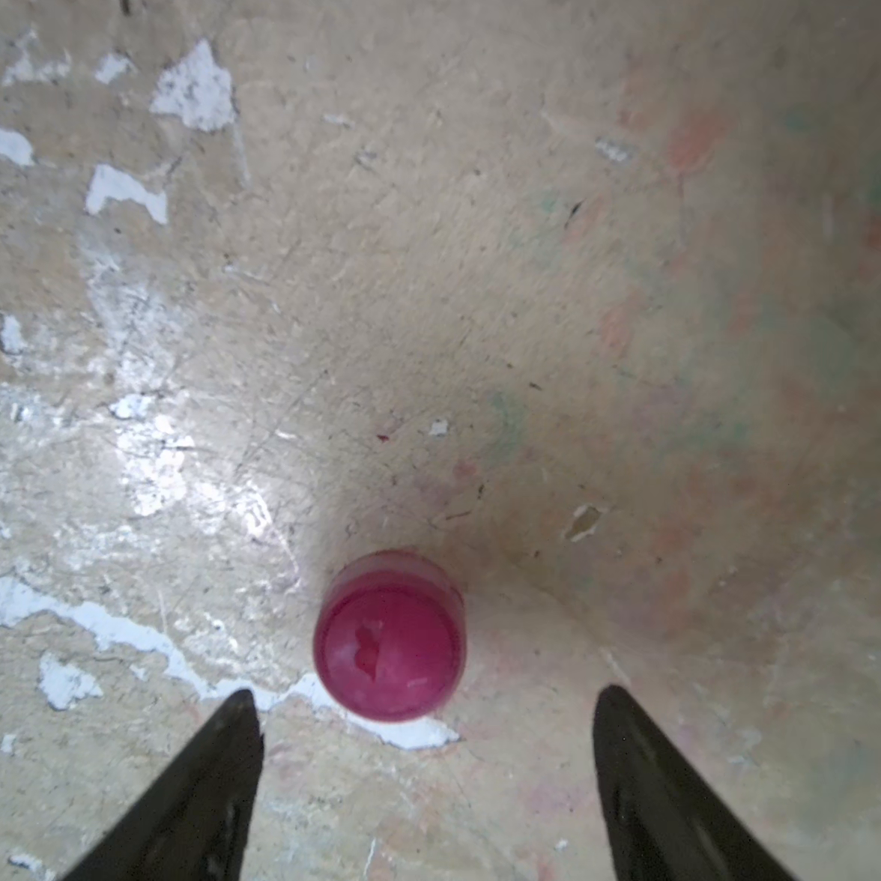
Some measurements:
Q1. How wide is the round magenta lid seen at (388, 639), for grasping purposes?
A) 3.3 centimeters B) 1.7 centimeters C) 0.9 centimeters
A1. A)

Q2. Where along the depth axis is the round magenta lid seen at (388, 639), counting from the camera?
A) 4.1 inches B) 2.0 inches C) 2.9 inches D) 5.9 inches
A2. A)

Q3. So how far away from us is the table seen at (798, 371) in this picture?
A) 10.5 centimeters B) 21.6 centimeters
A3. A)

